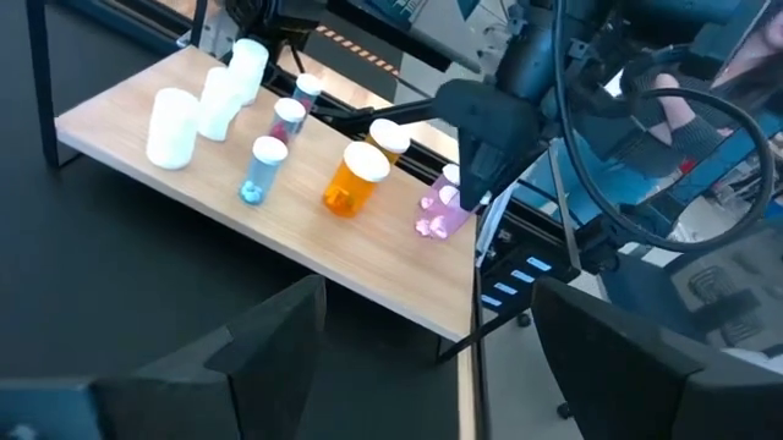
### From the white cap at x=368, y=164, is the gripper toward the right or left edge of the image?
right

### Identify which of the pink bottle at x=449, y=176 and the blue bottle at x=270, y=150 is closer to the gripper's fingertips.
blue bottle

